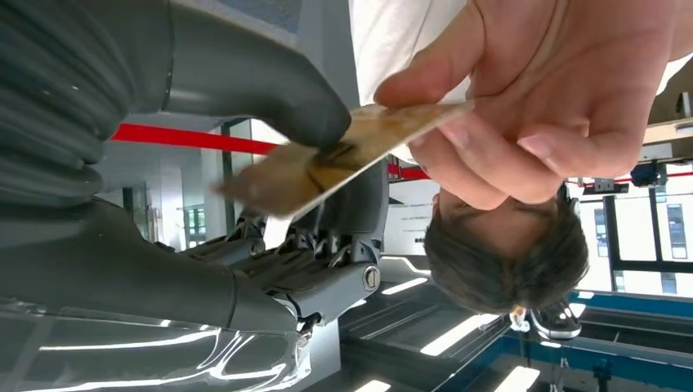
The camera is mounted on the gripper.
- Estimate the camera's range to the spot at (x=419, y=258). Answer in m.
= 8.71
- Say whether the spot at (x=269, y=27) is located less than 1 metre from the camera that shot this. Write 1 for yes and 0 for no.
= 0
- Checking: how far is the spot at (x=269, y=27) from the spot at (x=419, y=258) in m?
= 7.53
